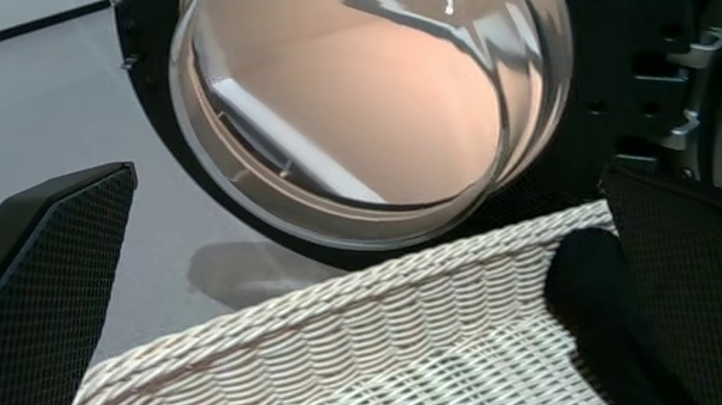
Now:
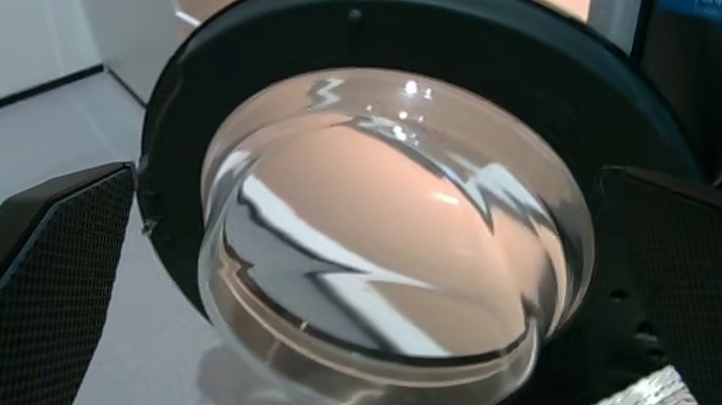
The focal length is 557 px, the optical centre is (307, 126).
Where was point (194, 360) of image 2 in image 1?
[187, 257]
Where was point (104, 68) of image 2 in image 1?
[111, 3]
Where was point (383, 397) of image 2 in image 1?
[358, 227]
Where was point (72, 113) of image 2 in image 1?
[77, 43]
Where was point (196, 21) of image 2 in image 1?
out of view
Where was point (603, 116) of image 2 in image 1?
out of view
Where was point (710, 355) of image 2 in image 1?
on the gripper
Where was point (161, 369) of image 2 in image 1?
[153, 264]
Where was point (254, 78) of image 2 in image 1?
out of view
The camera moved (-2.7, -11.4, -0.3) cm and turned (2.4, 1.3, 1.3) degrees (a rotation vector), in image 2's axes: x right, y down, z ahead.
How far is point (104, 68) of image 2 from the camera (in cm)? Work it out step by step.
In image 1: (111, 3)
Lens distortion: small
Without the rotation = (111, 3) rotated by (-2.4, -1.3, -1.3) degrees = (96, 31)
Parallax in y = 31 - 68 = -37 px
Pixels from centre = 31 - 126 = -95 px
Depth = (focal length · move down - pixels from centre · move ahead) / parallax = (557 · (-11.4) - (-95) · (-0.3)) / (-37) = (-6349.8 - 28.5) / (-37) = -6378.3 / (-37) = 172.4 cm
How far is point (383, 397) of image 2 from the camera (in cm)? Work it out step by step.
In image 1: (358, 227)
Lens distortion: small
Without the rotation = (358, 227) rotated by (-2.4, -1.3, -1.3) degrees = (348, 250)
Parallax in y = 250 - 397 = -147 px
Pixels from centre = 250 - 126 = 124 px
Depth = (focal length · move down - pixels from centre · move ahead) / parallax = (557 · (-11.4) - 124 · (-0.3)) / (-147) = (-6349.8 - (-37.2)) / (-147) = -6312.6 / (-147) = 42.9 cm
